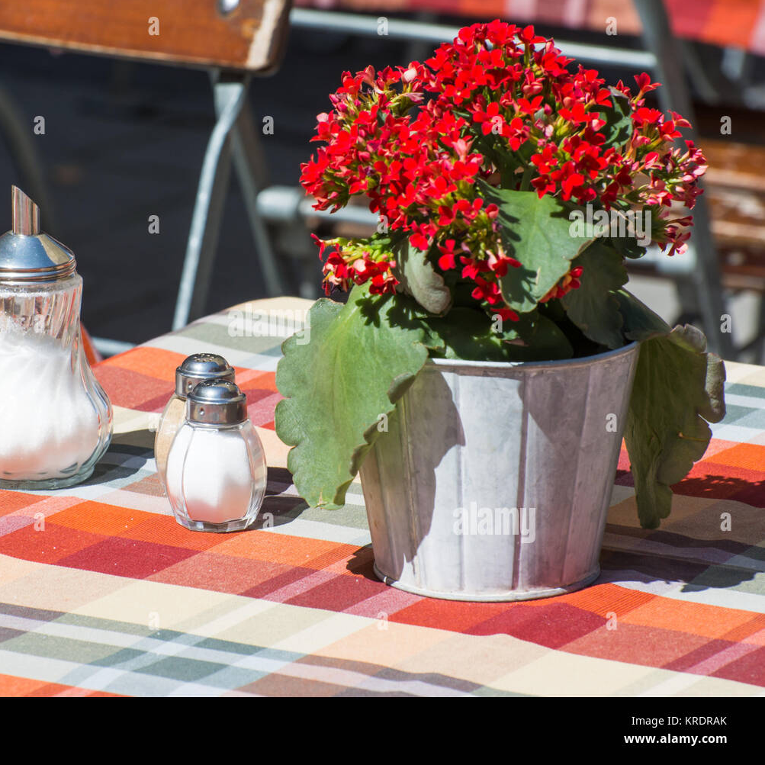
### How far away does the galvanized silver bucket sit from the point where this was shot (mm)?
1031

### Does the potted plant fall at a range of less than 600 millimetres from the camera? (Y/N)
N

### What's the camera's distance to the red flower cluster (mm)?
1019

### Is pixel [594, 342] nearer than 1700 millimetres to the camera or not? (Y/N)
Y

### Which is nearer to the camera, would you say: pixel [23, 384] or pixel [396, 130]?
pixel [396, 130]

